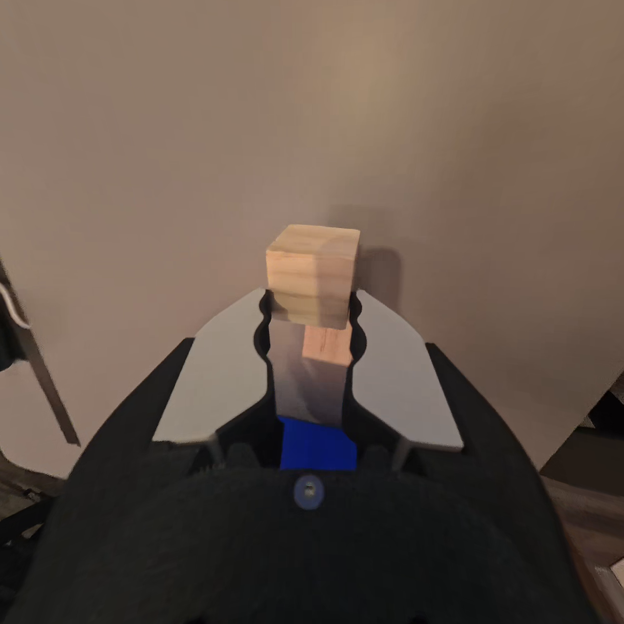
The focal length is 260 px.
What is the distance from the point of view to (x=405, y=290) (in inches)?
8.30

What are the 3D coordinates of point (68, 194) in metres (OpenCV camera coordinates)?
(-0.209, -0.101, 0.225)

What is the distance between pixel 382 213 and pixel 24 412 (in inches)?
22.14

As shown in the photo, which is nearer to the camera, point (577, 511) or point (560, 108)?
point (560, 108)

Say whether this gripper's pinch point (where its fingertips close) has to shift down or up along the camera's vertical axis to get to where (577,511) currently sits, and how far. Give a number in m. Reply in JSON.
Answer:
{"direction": "down", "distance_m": 0.992}

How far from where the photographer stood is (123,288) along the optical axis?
0.259m

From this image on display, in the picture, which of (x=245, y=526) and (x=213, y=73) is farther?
(x=213, y=73)

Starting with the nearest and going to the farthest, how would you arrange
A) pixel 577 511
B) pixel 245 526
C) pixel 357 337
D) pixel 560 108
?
pixel 245 526
pixel 357 337
pixel 560 108
pixel 577 511

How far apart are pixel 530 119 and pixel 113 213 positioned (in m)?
0.309

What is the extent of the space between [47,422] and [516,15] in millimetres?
647

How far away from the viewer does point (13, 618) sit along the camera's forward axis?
0.124ft

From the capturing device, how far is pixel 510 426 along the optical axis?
0.819 feet

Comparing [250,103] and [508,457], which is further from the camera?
[250,103]

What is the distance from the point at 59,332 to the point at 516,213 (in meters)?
0.455

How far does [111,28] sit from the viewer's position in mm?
170

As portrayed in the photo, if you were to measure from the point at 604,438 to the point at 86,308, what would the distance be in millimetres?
586

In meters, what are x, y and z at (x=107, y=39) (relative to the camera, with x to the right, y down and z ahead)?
(-0.135, -0.180, 0.173)

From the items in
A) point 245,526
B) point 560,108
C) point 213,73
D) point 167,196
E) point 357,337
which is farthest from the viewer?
point 167,196

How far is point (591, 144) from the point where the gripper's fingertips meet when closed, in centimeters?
18.8

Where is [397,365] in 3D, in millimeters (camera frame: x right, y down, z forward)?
(27, 17, 83)

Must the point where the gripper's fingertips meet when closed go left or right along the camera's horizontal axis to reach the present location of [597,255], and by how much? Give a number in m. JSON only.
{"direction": "right", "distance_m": 0.194}

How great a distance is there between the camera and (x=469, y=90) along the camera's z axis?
6.03 inches

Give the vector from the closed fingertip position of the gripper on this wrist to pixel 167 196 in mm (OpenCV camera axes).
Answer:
(-116, -83, 68)

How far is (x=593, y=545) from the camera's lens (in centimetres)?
138.6

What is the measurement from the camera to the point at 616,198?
6.39 inches

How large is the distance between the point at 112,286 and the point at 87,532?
0.897 ft

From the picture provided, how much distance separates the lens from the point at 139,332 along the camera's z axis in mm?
280
